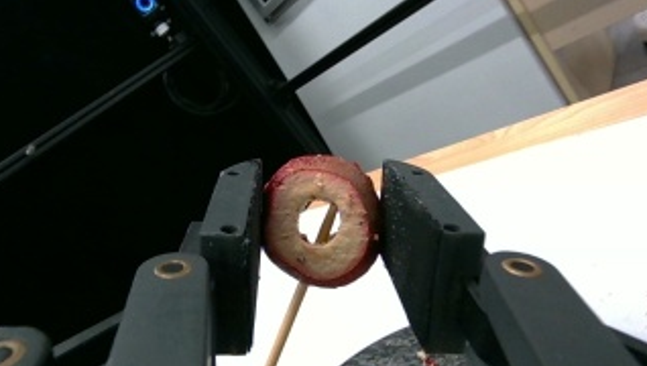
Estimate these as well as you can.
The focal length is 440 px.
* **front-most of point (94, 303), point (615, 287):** point (615, 287)
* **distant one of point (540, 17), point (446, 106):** point (446, 106)
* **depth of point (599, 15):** 1.26 metres
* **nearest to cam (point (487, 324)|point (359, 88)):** point (487, 324)
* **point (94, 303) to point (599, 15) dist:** 1.63 metres
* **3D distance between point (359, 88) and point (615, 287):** 1.57 metres
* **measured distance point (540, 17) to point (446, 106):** 0.40 metres
